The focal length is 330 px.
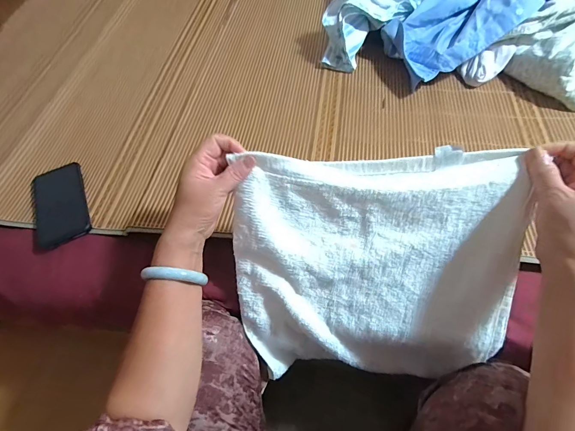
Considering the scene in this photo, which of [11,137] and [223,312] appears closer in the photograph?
[223,312]

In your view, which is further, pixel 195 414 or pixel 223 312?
pixel 223 312

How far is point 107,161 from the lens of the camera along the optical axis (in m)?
0.599

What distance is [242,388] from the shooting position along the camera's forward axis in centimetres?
42.9

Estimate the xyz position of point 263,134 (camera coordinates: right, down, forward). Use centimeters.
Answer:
(-4.4, -15.1, 61.5)

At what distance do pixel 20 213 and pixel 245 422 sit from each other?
0.504 m

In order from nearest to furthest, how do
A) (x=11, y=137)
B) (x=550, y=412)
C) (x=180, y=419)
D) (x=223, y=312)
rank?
(x=550, y=412) < (x=180, y=419) < (x=223, y=312) < (x=11, y=137)

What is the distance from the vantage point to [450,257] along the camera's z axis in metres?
0.393

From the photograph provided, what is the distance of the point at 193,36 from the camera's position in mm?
800

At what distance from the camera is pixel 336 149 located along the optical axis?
0.581m

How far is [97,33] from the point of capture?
0.848 metres

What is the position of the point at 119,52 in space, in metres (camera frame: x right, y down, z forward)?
(-0.405, -0.393, 0.796)

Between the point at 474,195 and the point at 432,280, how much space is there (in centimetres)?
11.6

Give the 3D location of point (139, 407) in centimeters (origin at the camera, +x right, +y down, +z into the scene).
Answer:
(-15.0, 19.6, 33.7)

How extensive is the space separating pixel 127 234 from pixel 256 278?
0.236 metres

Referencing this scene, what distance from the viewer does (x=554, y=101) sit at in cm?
61.2

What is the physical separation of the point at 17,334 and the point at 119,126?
2.231 feet

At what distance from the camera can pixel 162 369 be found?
34.9cm

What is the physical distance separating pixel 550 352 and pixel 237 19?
0.899 m

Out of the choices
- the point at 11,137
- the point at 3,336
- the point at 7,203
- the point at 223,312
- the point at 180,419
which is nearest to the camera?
the point at 180,419

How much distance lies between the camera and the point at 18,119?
68.0 centimetres

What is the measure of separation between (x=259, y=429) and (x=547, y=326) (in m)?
0.371

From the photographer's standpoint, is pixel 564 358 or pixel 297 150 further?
pixel 297 150
